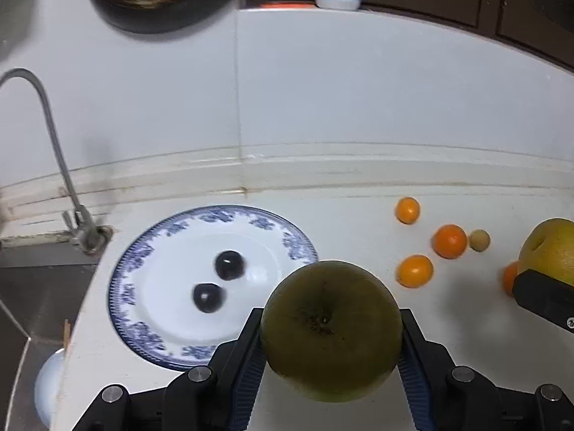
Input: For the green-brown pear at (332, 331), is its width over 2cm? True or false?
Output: True.
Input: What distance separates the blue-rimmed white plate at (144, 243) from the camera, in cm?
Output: Around 30.9cm.
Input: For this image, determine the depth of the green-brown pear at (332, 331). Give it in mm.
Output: Around 86mm.
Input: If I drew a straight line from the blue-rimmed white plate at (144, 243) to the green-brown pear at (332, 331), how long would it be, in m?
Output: Around 0.310m.
